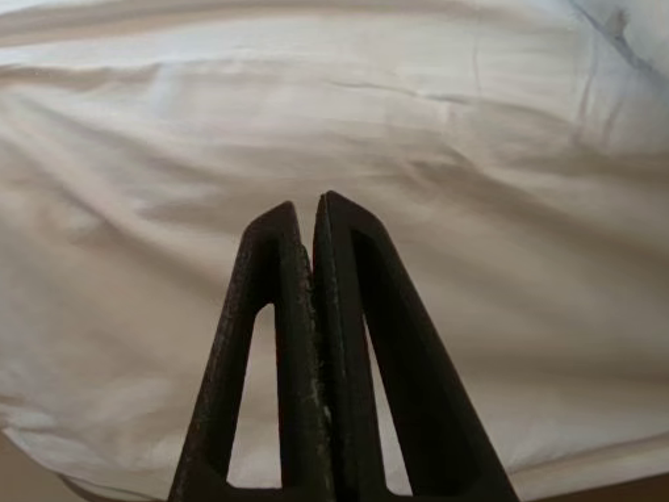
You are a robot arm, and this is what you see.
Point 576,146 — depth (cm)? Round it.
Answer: 43 cm
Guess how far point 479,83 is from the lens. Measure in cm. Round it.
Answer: 43 cm
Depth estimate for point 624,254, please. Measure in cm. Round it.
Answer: 47 cm
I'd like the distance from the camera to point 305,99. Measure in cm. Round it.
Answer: 42 cm
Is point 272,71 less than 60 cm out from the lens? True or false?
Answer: true
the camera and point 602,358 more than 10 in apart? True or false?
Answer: true
